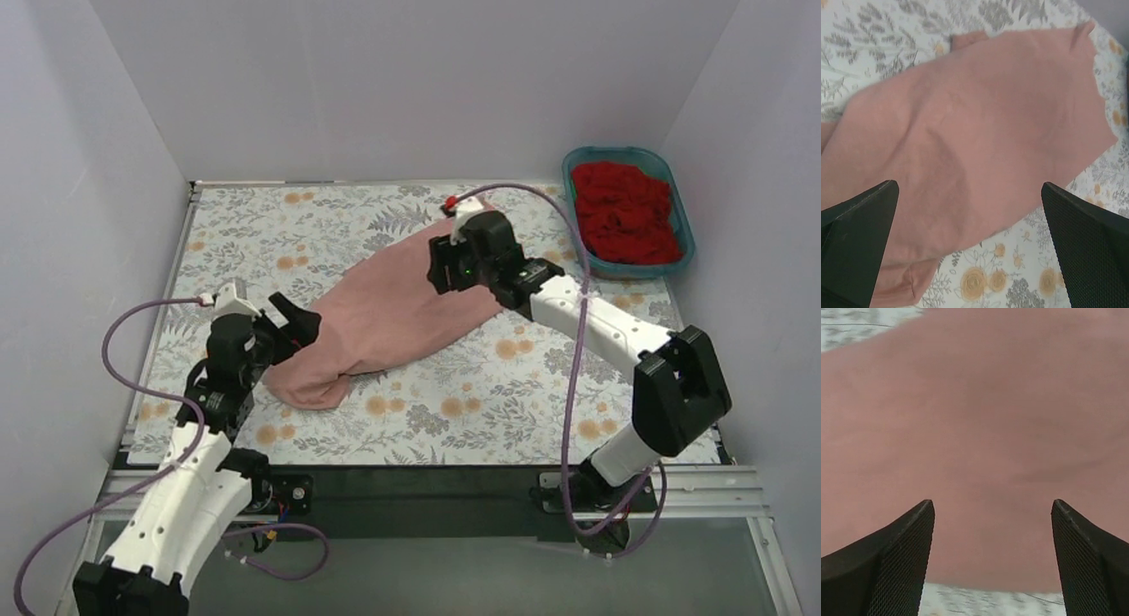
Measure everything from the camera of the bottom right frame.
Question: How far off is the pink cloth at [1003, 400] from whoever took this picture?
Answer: about 12.6in

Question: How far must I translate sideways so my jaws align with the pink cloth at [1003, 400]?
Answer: right: 0.3in

